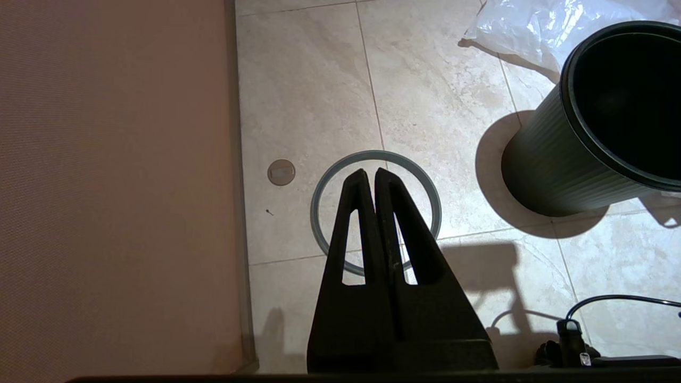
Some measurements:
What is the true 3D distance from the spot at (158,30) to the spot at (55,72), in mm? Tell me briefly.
About 223 mm, straight-line.
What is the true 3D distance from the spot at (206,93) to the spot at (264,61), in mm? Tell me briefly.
About 270 mm, straight-line.
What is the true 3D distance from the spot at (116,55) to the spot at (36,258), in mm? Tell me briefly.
About 227 mm, straight-line.
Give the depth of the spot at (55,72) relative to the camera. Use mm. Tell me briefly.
Estimated at 272 mm.
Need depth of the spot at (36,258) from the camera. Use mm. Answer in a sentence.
The camera is 233 mm from the spot at (36,258).
